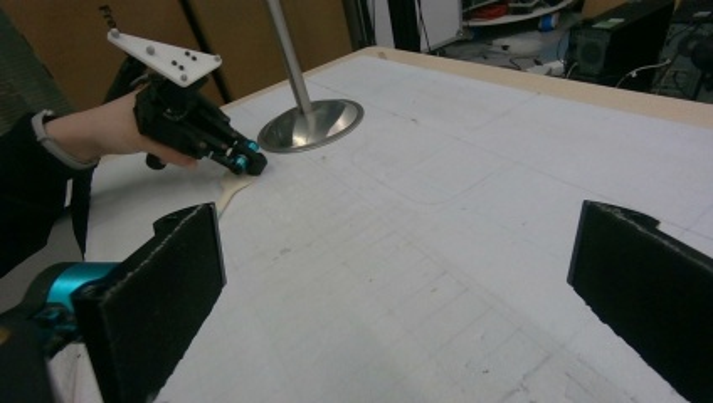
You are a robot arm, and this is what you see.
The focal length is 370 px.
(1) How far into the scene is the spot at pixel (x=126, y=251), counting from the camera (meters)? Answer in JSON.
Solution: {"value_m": 0.350}
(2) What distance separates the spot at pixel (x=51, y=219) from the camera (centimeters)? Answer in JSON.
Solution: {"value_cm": 40.6}
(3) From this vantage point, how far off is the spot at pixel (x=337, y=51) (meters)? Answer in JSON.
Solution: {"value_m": 2.086}
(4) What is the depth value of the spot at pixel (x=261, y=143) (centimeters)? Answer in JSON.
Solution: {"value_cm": 47.6}
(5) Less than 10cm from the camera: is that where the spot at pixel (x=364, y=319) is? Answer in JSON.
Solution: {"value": false}
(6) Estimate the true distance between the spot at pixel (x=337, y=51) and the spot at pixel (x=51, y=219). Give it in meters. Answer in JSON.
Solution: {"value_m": 1.911}
